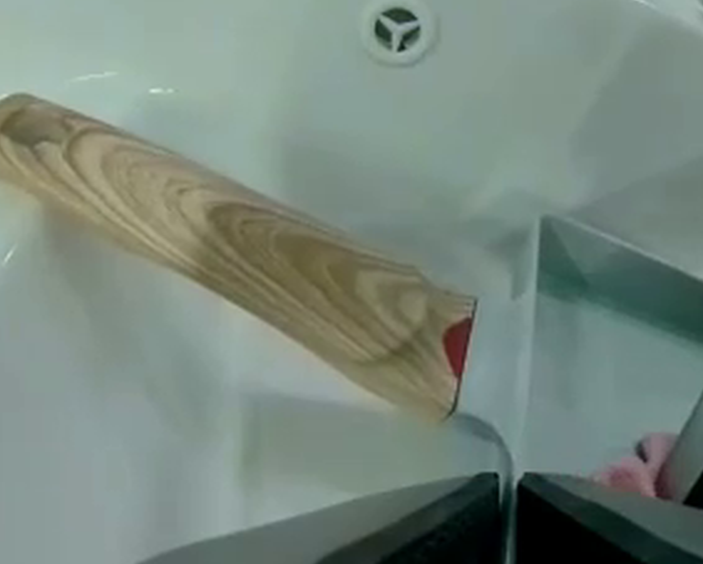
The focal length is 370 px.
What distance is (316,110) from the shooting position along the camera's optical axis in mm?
148

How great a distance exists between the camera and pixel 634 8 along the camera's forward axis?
0.101 metres

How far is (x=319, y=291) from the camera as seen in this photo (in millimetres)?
88

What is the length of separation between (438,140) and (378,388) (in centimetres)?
10.9

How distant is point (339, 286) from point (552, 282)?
115mm

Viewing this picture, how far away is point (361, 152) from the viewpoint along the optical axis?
0.527 feet

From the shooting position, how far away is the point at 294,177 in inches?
6.70

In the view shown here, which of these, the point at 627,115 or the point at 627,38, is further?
the point at 627,115

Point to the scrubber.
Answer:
(654,468)

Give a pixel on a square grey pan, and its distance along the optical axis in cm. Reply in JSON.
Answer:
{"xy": [632, 361], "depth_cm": 13.5}

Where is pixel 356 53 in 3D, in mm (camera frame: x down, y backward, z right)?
(-84, -132, -3)

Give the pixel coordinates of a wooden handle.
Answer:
(207,242)

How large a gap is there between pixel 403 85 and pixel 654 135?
0.404 feet

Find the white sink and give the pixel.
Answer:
(83,450)

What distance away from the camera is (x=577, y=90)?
0.129 metres

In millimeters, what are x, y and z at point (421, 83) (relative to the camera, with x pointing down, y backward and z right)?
(-78, -137, 23)

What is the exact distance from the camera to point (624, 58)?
0.375 ft

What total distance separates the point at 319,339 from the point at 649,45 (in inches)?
6.74

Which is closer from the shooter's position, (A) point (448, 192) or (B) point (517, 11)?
(B) point (517, 11)

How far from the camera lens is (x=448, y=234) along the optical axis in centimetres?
18.6
